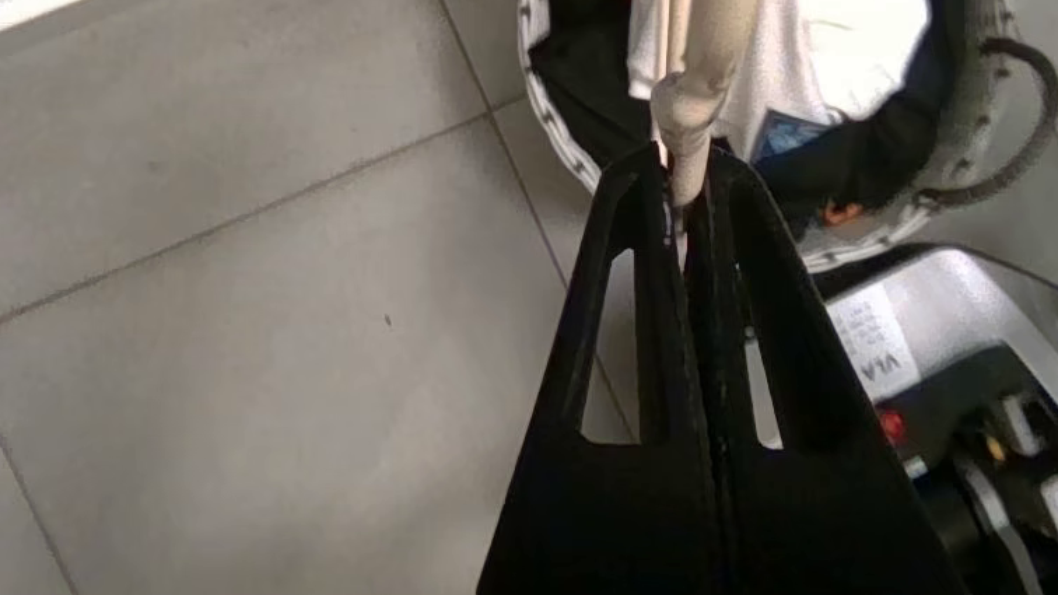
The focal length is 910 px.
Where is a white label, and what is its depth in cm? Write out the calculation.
Pixel: (865, 322)
Edge pixels: (852, 292), (897, 392)
Size in the image = sqrt((897 - 852)^2 + (392 - 292)^2) = 110 px
Actual size ≈ 9.7 cm
Distance from the camera = focal length * actual size / size in the image = 910 * 9.7 / 110 = 80.2 cm
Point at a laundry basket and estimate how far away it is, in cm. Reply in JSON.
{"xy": [952, 182], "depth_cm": 69.0}
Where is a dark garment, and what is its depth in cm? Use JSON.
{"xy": [578, 56], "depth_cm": 66.5}
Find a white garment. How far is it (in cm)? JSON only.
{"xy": [847, 10], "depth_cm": 54.4}
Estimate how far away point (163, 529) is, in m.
0.967
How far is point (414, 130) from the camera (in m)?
0.980
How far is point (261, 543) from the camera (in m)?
0.980
